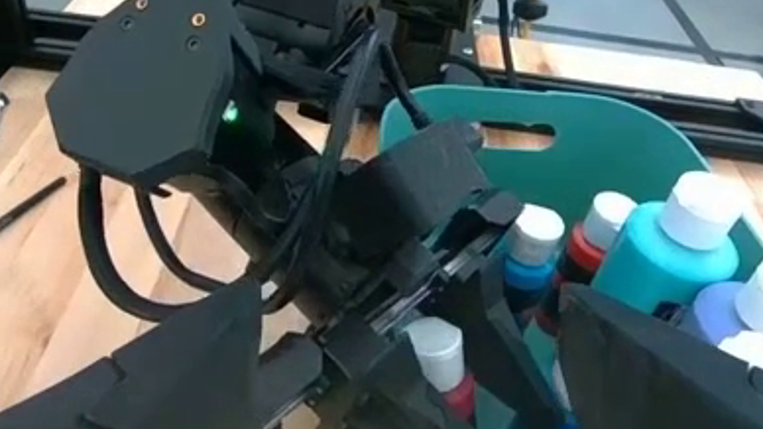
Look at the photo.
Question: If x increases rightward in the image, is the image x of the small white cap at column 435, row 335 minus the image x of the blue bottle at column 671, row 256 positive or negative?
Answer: negative

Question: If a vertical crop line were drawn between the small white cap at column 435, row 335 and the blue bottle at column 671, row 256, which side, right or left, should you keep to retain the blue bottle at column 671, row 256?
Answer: right

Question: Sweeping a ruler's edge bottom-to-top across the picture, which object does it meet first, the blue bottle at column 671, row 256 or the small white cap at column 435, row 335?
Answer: the small white cap

